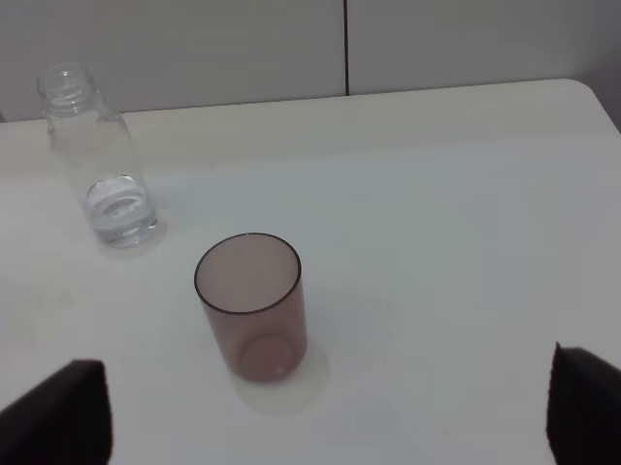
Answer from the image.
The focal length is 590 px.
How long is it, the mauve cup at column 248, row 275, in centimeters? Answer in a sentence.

Taking its longest dimension, the mauve cup at column 248, row 275 measures about 10.3 centimeters.

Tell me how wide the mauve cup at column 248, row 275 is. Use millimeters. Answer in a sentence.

To fit around the mauve cup at column 248, row 275, the fingers should spread 63 millimeters.

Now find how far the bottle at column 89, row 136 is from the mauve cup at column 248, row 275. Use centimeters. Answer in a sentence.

The distance separating the mauve cup at column 248, row 275 and the bottle at column 89, row 136 is roughly 18.9 centimeters.

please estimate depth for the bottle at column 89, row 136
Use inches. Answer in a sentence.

Measured from the camera, the bottle at column 89, row 136 is 19.3 inches away.

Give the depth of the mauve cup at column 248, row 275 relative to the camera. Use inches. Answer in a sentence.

The camera sees the mauve cup at column 248, row 275 at a depth of 16.6 inches.

